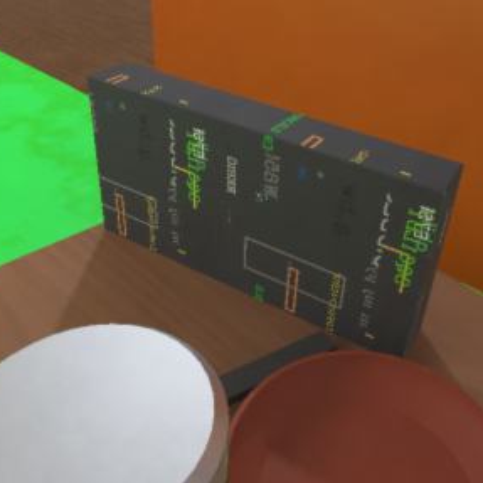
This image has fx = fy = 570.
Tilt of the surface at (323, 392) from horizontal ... 36°
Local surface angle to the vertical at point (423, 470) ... 90°
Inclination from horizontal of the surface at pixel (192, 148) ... 90°
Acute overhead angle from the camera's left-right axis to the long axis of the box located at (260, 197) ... 34°
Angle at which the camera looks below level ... 37°
